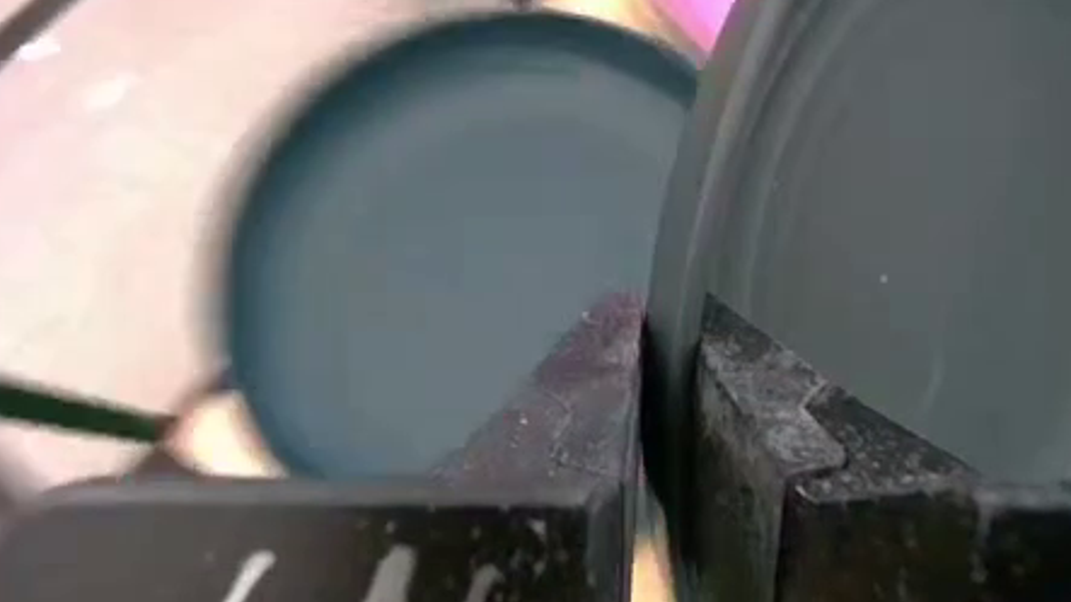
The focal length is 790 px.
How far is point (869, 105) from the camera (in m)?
0.131
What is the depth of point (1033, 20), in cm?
15.0
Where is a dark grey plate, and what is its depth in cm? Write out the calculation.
Position in the image: (448, 213)
Opposite edges: (242, 391), (654, 43)
Apparent size = √((654 - 242)² + (391 - 43)²) = 539 px
True size ≈ 19.0 cm
Distance from the camera = focal length · true size / apparent size = 790 · 19.0 / 539 = 27.8 cm
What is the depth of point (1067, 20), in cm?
15.6
